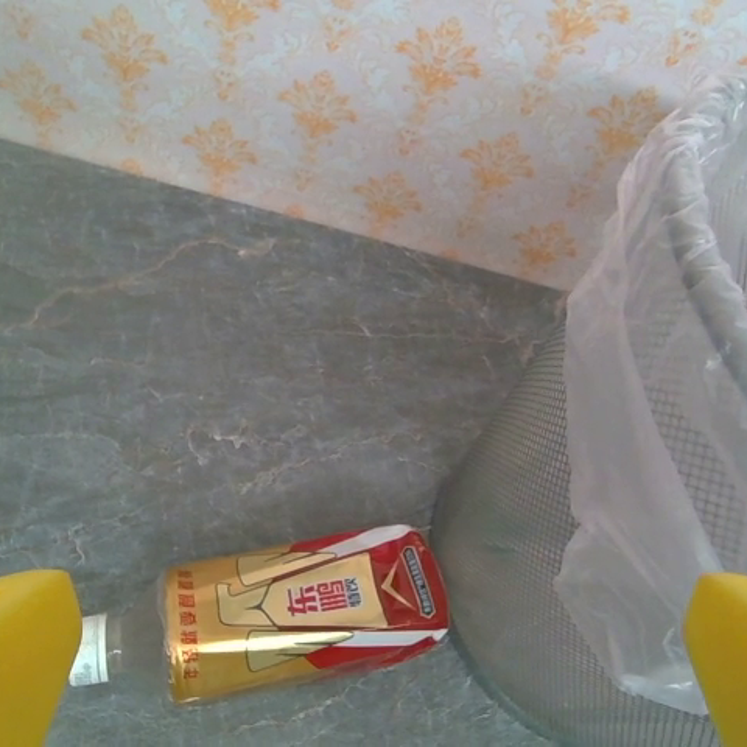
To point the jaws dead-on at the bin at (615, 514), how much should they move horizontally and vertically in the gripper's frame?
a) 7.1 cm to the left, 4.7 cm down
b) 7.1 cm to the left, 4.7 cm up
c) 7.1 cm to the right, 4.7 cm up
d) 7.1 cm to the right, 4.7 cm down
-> d)
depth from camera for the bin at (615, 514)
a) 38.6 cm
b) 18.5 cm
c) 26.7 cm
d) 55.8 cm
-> b)
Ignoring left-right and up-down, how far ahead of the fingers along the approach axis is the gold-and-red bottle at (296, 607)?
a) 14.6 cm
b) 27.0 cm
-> a)
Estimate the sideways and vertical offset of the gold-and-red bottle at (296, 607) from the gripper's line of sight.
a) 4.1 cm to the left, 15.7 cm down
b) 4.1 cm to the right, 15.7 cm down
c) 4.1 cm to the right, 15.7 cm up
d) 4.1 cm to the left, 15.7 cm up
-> a)
